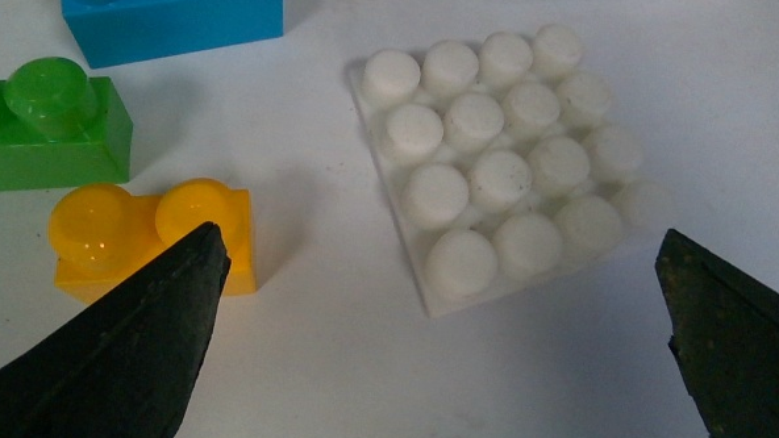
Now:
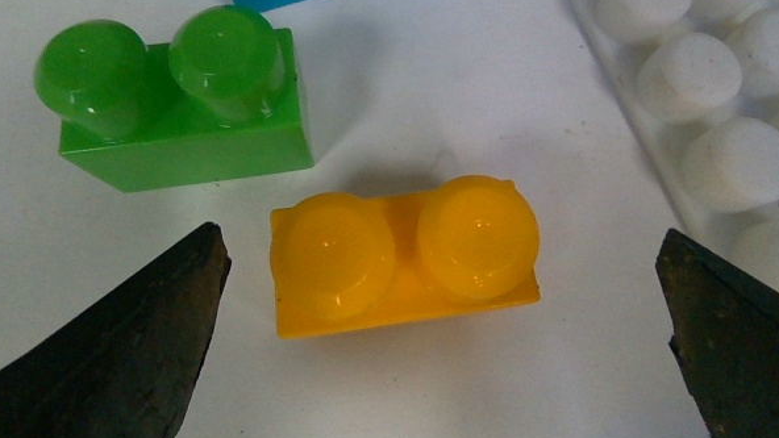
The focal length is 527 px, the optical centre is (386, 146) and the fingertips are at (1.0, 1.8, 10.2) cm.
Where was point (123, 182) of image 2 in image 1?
out of view
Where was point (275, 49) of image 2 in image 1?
[85, 88]
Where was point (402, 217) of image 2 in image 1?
[152, 204]
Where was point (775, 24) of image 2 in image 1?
[470, 101]
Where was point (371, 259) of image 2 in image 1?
[117, 223]
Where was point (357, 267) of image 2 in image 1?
[106, 227]
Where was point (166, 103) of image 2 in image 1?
[2, 121]
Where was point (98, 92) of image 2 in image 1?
out of view
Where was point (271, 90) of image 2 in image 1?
[85, 118]
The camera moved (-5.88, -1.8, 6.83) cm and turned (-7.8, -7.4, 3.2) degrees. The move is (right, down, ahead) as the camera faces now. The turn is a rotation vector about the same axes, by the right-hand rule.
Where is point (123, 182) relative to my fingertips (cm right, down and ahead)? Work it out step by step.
Same point in image 1: out of view, so can't triangulate
Depth by eye ≈ 15.9 cm
Right of the camera = (x − centre x) × depth / focal length = (123 − 386) × 15.9 / 527 = -7.9 cm
Down from the camera = (y − centre y) × depth / focal length = (182 − 146) × 15.9 / 527 = 1.1 cm
From the fingertips = (right, down, depth) − fingertips = (-7.9, 1.1, 15.9) − (1.0, 1.8, 10.2) = (-8.9, -0.7, 5.7) cm
Would the fingertips close on that exact spot? no
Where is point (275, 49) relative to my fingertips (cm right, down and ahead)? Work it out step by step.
Same point in image 1: (85, 88)
Lens distortion: small
With the camera's turn undone = (85, 88) rotated by (7.8, 7.4, -3.2) degrees = (160, 34)
Parallax in x = 160 − 275 = -115 px
Pixels from centre = 160 − 386 = -226 px
Depth = (focal length × move right − pixels from centre × move ahead) / parallax = (527 × (-5.88) − (-226) × 6.83) / (-115) = (-3098.76 − (-1543.58)) / (-115) = -1555.18 / (-115) = 13.5 cm
Right of the camera = (x − centre x) × depth / focal length = (275 − 386) × 13.5 / 527 = -2.8 cm
Down from the camera = (y − centre y) × depth / focal length = (49 − 146) × 13.5 / 527 = -2.5 cm
From the fingertips = (right, down, depth) − fingertips = (-2.8, -2.5, 13.5) − (1.0, 1.8, 10.2) = (-3.8, -4.3, 3.3) cm
Would the fingertips close on that exact spot? no
